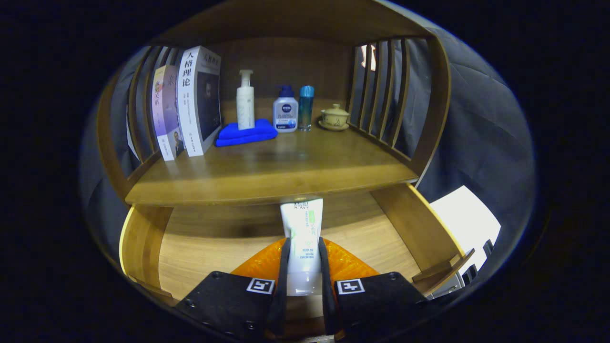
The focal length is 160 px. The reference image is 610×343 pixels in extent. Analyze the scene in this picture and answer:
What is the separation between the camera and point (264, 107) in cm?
40.8

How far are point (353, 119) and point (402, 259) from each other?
0.458 meters

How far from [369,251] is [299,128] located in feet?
1.192

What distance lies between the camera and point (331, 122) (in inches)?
15.57

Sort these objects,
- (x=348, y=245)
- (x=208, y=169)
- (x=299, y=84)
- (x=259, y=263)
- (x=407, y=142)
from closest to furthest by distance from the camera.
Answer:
(x=259, y=263), (x=208, y=169), (x=348, y=245), (x=299, y=84), (x=407, y=142)

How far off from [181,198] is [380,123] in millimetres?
428

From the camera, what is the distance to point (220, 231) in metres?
0.236

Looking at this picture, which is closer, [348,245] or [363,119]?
[348,245]

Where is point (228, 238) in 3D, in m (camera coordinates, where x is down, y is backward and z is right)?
(0.120, -0.226, -0.139)

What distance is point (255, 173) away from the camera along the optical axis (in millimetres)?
214

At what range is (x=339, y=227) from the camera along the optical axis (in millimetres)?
269

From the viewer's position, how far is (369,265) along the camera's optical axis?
20.2cm

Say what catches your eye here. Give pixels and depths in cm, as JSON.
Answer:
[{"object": "blue cloth", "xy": [246, 134], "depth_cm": 29.7}, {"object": "open drawer", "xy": [214, 247], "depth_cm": 20.3}, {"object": "bottles", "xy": [285, 112], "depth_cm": 33.2}]

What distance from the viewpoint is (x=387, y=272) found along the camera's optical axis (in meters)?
0.186

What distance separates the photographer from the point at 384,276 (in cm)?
6.0

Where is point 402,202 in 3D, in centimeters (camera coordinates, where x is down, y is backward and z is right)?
(5.5, -25.8, 18.1)

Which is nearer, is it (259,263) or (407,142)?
(259,263)

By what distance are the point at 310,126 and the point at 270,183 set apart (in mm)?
269
